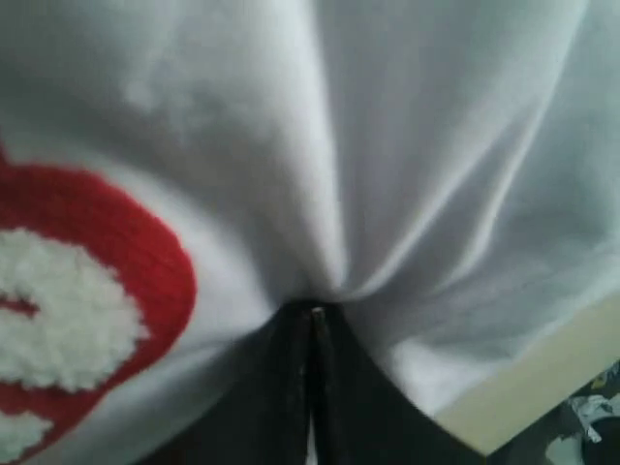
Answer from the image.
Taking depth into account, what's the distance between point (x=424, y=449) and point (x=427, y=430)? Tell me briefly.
About 0.6 cm, straight-line.

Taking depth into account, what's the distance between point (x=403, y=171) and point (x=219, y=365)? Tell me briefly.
About 6.4 cm, straight-line.

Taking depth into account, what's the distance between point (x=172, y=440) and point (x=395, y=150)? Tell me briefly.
About 7.8 cm, straight-line.

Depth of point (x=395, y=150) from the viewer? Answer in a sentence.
Its depth is about 11.5 cm.

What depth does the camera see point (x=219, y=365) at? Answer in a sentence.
I'd say 11.4 cm.

